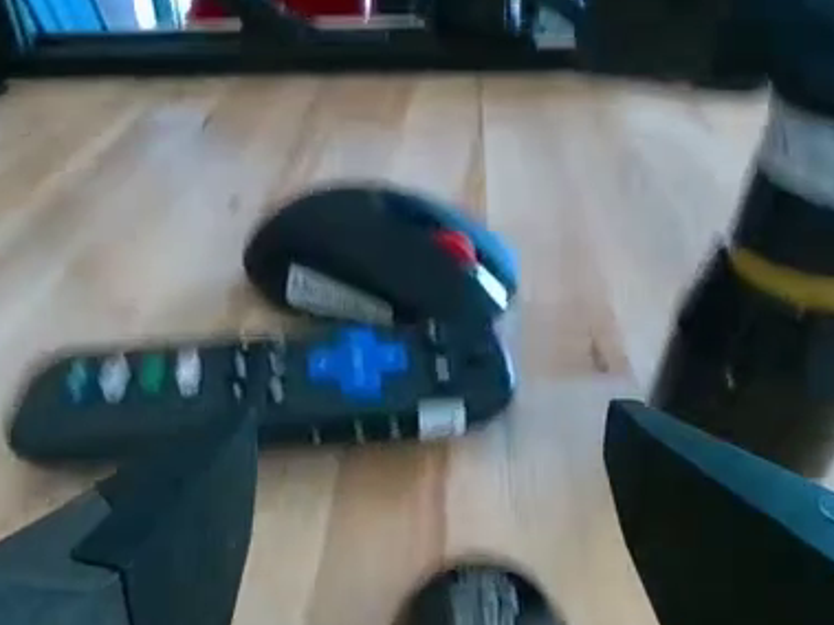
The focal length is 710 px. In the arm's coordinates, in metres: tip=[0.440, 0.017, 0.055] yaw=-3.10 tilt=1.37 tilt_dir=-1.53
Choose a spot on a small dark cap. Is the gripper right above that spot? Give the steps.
Small dark cap: pixel (483, 623)
Going straight down, the gripper lands at: (442, 617)
Gap right in the picture ≈ 0.008 m
Gap up in the picture ≈ -0.002 m
Picture right, in the arm's axes = (cos(yaw), sin(yaw)) = (cos(-3.10), sin(-3.10)) = (-0.999, -0.042)
Picture up, in the arm's axes = (-sin(yaw), cos(yaw)) = (0.042, -0.999)
Move = gap right · picture right + gap up · picture up = 0.008 · (-0.999, -0.042) + (-0.002) · (0.042, -0.999) = (-0.008, 0.002) m
New position = tip + move = (0.440, 0.017) + (-0.008, 0.002) = (0.432, 0.019) m
Distance to move = √((-0.008)² + 0.002²) = 0.008 m
Lined up (within 0.02 m)? 0.008 < 0.02, so yes
